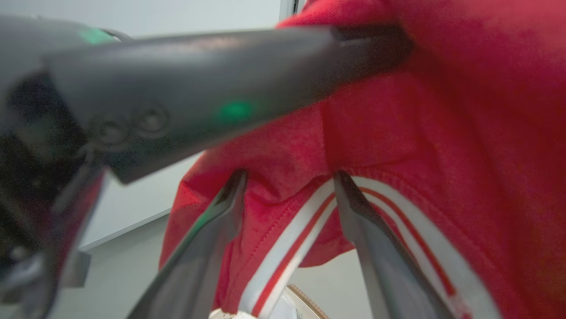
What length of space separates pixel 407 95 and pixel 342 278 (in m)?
0.643

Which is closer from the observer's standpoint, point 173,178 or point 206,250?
point 206,250

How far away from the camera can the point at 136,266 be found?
1.806ft

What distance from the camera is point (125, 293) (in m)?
0.497

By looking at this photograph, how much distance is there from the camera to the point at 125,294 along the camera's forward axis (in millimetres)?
493

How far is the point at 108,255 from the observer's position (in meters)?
0.560

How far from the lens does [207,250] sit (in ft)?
0.226

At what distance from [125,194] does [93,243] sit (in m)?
0.170

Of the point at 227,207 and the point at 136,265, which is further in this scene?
the point at 136,265

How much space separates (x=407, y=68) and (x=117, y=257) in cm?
74.6

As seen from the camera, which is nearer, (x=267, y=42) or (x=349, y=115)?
(x=267, y=42)

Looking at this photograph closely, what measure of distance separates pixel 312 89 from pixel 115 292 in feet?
2.219

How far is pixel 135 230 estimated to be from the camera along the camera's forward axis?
25.00 inches

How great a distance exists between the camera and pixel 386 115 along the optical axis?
0.087 metres

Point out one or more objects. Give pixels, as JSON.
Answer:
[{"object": "striped hem", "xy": [311, 214]}]

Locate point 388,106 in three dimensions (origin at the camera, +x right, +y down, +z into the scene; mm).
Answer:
(42, -21, 85)

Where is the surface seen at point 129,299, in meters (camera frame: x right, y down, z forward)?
(-0.354, 0.327, 0.487)

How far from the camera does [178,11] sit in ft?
1.454
